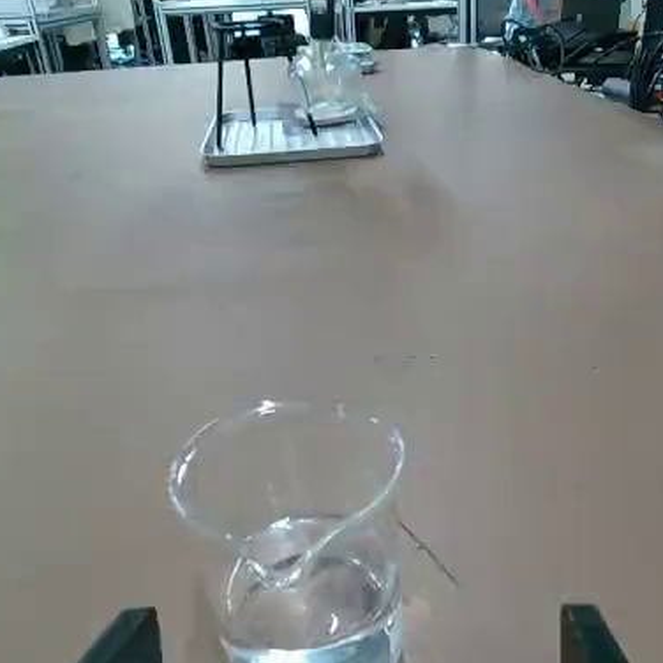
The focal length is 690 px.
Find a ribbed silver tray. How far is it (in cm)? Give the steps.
Location: (279, 138)
Edge pixels: (204, 140), (378, 126)
Span in pixels = √((378 − 204)² + (140 − 126)²) = 175 px
Physical span ≈ 20.2 cm
Distance from the camera = focal length × physical span / span in pixels = 690 × 20.2 / 175 = 79.6 cm
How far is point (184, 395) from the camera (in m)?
0.333
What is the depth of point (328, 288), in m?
0.436
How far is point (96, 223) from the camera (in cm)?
57.2
